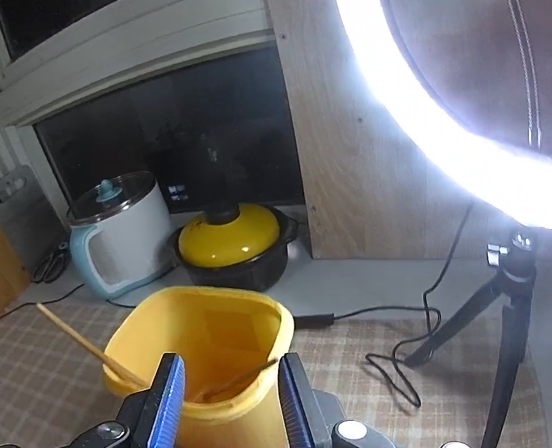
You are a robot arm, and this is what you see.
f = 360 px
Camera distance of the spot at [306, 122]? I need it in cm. I'd estimate 45.8 cm.
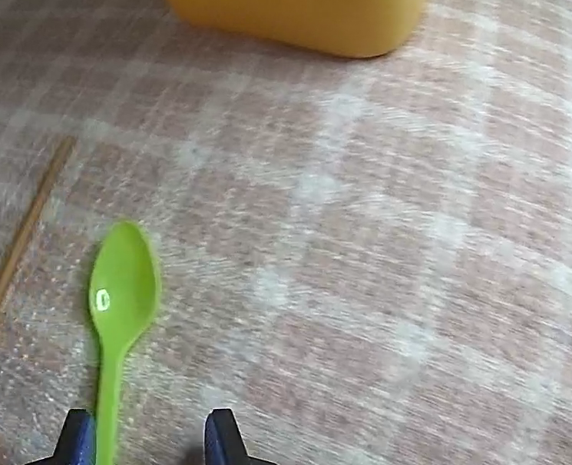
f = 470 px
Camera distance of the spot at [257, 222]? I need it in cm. I'd estimate 15.7 cm.
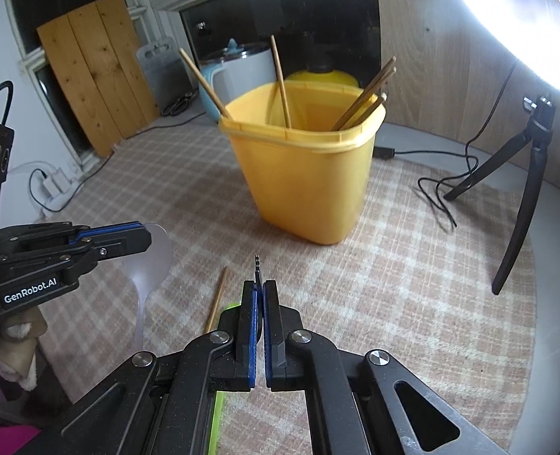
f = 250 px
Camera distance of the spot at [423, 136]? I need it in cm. I'd estimate 39.8 cm.
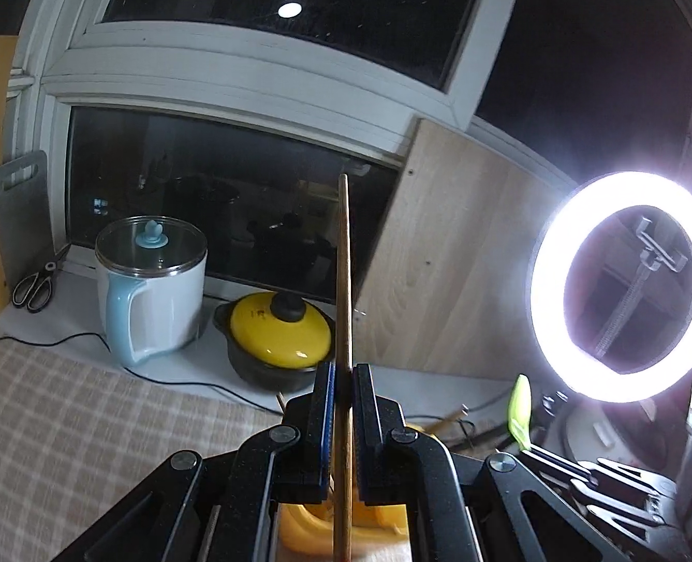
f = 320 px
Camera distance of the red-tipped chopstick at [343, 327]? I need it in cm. I'd estimate 12.8 cm.
